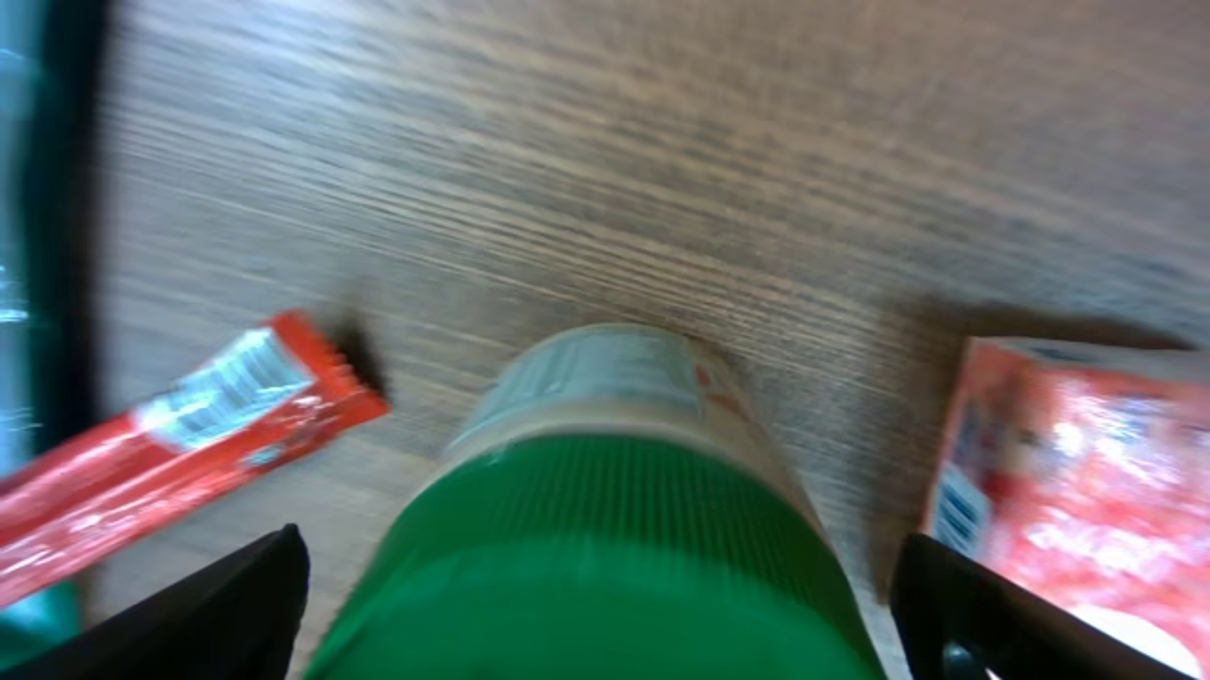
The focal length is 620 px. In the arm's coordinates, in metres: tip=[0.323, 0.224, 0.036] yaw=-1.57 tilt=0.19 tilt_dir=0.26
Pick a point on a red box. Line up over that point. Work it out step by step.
Red box: pixel (1059, 471)
Spot straight below the gripper: (609, 439)
Gap right in the picture: about 0.080 m
Gap up in the picture: about 0.009 m, after correcting for the viewing angle (in raw pixels, the point is below the landing spot)
Picture right, in the arm's axes = (cos(yaw), sin(yaw)) = (cos(-1.57), sin(-1.57)) = (0.001, -1.000)
Picture up, in the arm's axes = (-sin(yaw), cos(yaw)) = (1.000, 0.001)
Move = gap right * picture right + gap up * picture up = 0.080 * (0.001, -1.000) + 0.009 * (1.000, 0.001) = (0.009, -0.080) m
Target = tip + move = (0.323, 0.224) + (0.009, -0.080) = (0.332, 0.144) m
Length of the move = sqrt(0.009^2 + (-0.080)^2) = 0.081 m
Lined up before the move (within 0.02 m)? 0.081 >= 0.02, so no
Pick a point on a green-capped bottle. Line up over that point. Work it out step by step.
Green-capped bottle: pixel (605, 510)
Spot straight below the gripper: (609, 439)
Gap right in the picture: about 0.003 m
Gap up in the picture: about 0.023 m, after correcting for the viewing angle (in raw pixels, the point is below the landing spot)
Picture right, in the arm's axes = (cos(yaw), sin(yaw)) = (cos(-1.57), sin(-1.57)) = (0.001, -1.000)
Picture up, in the arm's axes = (-sin(yaw), cos(yaw)) = (1.000, 0.001)
Move = gap right * picture right + gap up * picture up = 0.003 * (0.001, -1.000) + 0.023 * (1.000, 0.001) = (0.023, -0.003) m
Target = tip + move = (0.323, 0.224) + (0.023, -0.003) = (0.346, 0.221) m
Length of the move = sqrt(0.023^2 + (-0.003)^2) = 0.023 m
Lined up before the move (within 0.02 m)? 0.023 >= 0.02, so no
